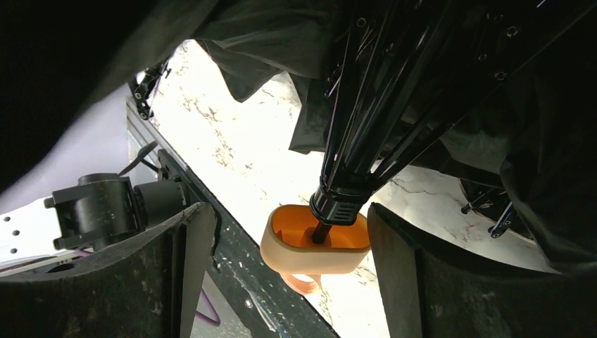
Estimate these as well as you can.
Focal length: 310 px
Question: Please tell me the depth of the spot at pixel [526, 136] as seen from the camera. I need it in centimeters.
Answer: 12.0 cm

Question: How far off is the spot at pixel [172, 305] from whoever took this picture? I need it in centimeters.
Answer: 10.1 cm

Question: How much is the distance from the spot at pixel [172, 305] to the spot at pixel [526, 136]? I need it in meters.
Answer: 0.147 m

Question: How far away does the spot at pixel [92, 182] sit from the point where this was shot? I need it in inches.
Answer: 13.9 in

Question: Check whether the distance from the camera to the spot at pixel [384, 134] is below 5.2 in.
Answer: yes

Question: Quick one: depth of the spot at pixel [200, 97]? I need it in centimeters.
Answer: 36.3 cm

